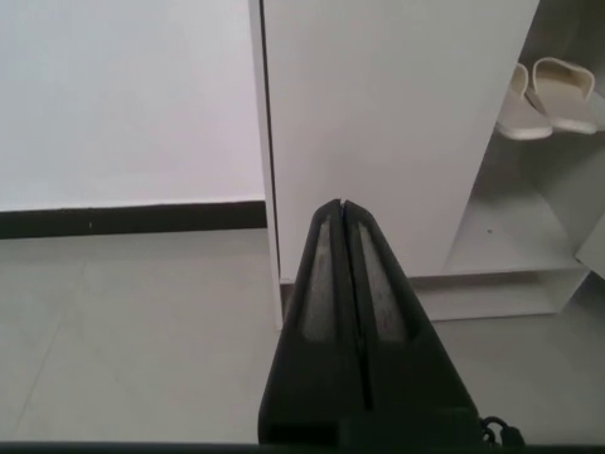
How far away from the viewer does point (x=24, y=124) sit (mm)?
approximately 573 millimeters

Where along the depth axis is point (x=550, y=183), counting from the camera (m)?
approximately 0.573 meters

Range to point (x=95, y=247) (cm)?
approximately 67.9 centimeters

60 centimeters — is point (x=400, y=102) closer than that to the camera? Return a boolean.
true

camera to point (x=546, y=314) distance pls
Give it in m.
approximately 0.604 meters

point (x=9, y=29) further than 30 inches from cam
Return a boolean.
false

